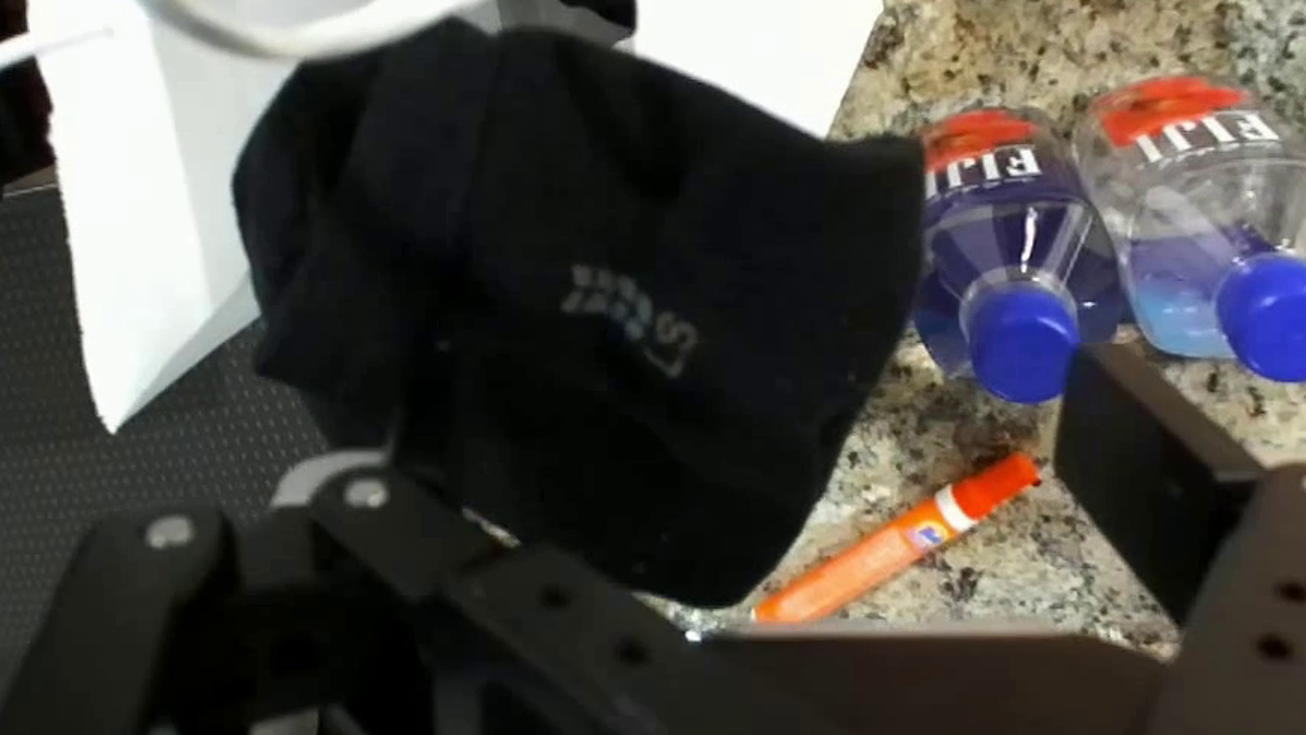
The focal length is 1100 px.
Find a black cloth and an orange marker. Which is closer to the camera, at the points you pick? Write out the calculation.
Black cloth: at (541, 224), depth ≈ 15.3 cm
Orange marker: at (943, 517), depth ≈ 40.0 cm
Comparison: 15.3 < 40.0
Answer: black cloth
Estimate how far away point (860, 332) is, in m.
0.15
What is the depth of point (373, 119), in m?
0.15
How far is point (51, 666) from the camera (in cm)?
9.0
